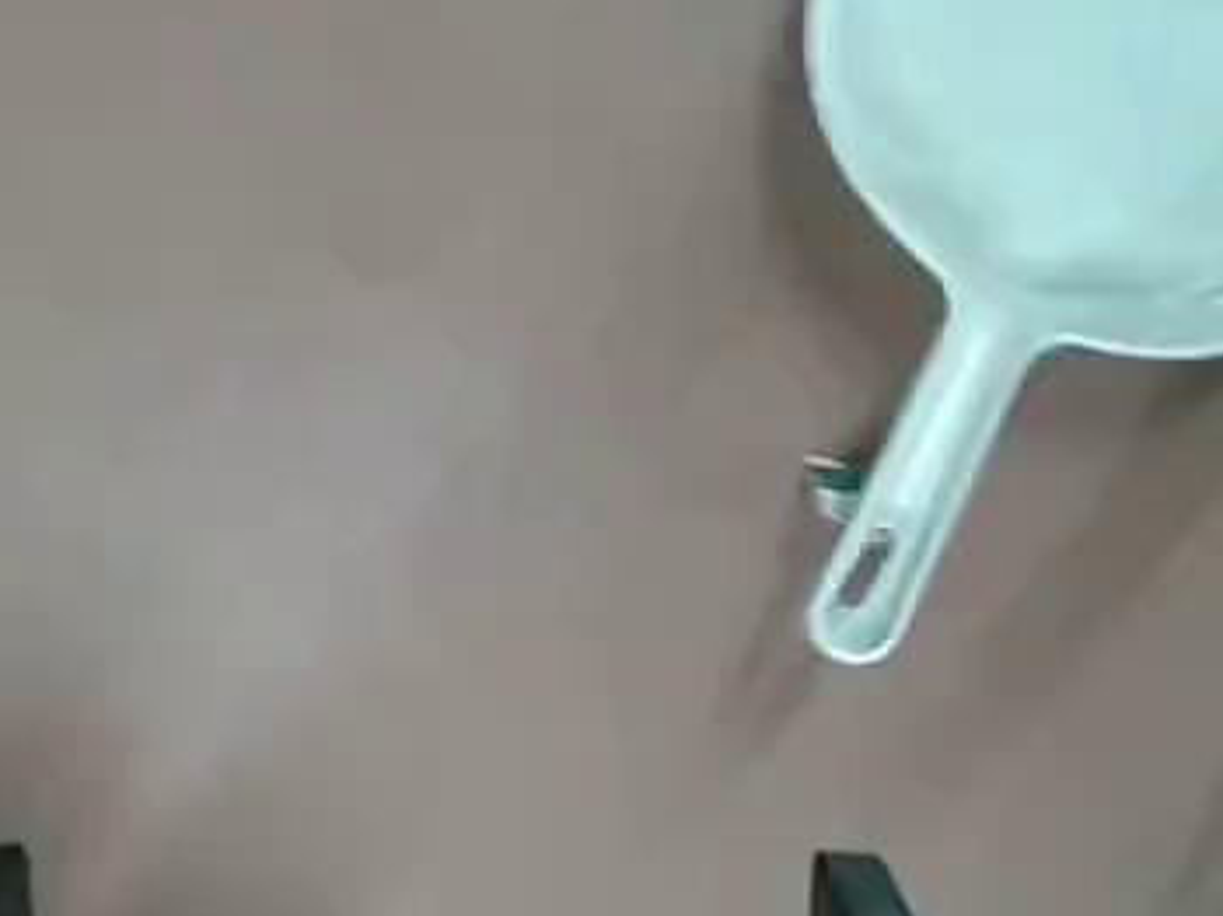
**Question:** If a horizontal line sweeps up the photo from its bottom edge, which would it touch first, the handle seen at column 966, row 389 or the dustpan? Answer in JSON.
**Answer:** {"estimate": "the handle"}

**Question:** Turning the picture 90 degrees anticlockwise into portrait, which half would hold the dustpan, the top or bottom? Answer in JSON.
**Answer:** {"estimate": "top"}

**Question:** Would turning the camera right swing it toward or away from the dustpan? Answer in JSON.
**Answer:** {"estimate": "toward"}

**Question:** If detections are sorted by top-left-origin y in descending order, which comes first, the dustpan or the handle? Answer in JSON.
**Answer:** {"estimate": "the handle"}

